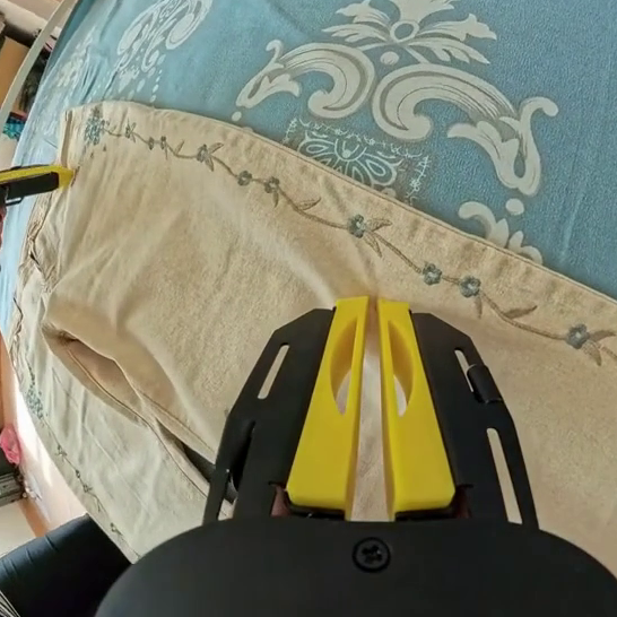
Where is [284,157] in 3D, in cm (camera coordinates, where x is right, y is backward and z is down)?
(-2.0, -20.6, -10.3)

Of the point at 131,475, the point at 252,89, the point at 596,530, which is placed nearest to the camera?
the point at 596,530

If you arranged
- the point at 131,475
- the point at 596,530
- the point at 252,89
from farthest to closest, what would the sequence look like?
1. the point at 131,475
2. the point at 252,89
3. the point at 596,530

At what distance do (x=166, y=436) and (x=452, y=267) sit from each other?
0.25 m

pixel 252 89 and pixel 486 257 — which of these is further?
pixel 252 89

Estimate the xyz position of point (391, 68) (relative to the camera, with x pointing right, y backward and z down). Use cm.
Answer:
(4.7, -17.1, -16.1)

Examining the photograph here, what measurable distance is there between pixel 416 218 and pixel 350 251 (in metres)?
0.04

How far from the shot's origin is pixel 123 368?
25.0 centimetres

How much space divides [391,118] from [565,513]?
0.27m

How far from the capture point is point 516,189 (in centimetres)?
14.1

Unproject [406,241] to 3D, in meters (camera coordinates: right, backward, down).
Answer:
(0.054, -0.169, -0.038)

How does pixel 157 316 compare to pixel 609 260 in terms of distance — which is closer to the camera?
pixel 609 260

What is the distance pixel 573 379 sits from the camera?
0.414 feet

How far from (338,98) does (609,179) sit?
180 mm

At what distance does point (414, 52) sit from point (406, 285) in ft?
0.53

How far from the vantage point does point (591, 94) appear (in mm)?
112

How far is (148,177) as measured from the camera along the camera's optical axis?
276 mm

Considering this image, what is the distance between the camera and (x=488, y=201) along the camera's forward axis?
149 mm

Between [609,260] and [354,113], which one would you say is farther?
[354,113]

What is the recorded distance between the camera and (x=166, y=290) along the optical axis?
0.25 metres

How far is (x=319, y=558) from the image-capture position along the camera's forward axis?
44mm

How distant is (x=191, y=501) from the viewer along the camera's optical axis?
249 mm

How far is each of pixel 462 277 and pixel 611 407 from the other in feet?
0.38
